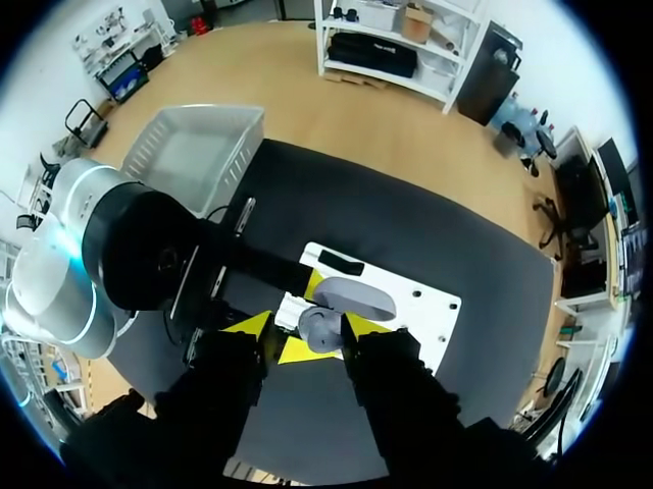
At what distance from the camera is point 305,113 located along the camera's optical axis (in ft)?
4.588

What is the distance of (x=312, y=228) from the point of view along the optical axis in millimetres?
368

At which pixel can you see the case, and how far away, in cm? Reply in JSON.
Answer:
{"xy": [323, 325], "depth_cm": 11.9}

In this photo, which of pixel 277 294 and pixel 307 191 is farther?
pixel 307 191

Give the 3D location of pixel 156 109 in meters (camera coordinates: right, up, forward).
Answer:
(-1.759, 1.428, 1.603)

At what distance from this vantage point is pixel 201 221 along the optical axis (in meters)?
0.138

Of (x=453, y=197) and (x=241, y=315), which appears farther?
(x=453, y=197)

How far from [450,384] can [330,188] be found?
0.446 metres

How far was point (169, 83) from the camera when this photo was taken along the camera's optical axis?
1.751 meters

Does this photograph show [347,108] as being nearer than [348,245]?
No

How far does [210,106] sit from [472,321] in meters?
0.694

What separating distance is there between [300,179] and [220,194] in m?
0.148

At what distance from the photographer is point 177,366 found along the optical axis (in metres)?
0.294

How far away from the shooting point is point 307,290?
0.139 m

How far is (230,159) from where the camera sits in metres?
0.320

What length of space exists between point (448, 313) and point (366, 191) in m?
0.270

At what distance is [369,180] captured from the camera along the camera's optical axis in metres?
0.390

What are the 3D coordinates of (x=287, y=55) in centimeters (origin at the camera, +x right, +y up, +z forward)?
(-28.9, 193.7, 167.8)
